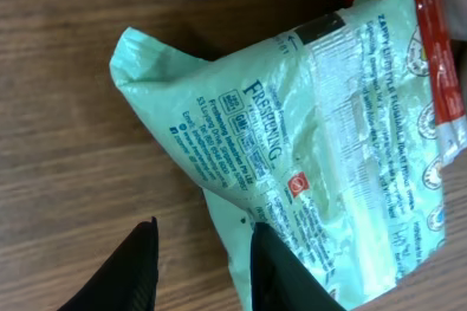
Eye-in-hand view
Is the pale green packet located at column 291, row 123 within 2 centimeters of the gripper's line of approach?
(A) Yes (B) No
(B) No
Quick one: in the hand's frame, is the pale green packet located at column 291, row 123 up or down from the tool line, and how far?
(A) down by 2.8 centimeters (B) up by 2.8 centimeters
(B) up by 2.8 centimeters
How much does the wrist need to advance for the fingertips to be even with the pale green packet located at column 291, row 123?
0.9 centimeters.
